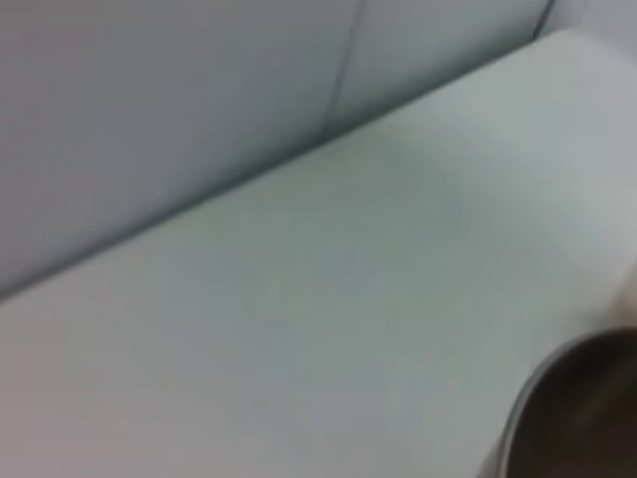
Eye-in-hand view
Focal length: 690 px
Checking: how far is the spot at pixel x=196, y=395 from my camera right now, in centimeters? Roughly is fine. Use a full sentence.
The z-distance from the camera to the spot at pixel x=196, y=395 is 36 centimeters.
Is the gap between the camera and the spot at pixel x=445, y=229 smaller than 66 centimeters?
yes
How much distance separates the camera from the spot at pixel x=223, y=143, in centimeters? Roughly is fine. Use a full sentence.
From the lens, the spot at pixel x=223, y=143 is about 44 centimeters away.
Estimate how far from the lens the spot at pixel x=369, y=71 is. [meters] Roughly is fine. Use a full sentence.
The distance from the camera to the spot at pixel x=369, y=71 is 0.53 meters.
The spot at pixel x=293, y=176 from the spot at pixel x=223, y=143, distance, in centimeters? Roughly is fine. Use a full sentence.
Measured point to point, the spot at pixel x=293, y=176 and the spot at pixel x=223, y=143 are 6 centimeters apart.
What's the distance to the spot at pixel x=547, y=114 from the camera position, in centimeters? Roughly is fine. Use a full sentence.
Measured from the camera, the spot at pixel x=547, y=114 is 61 centimeters away.
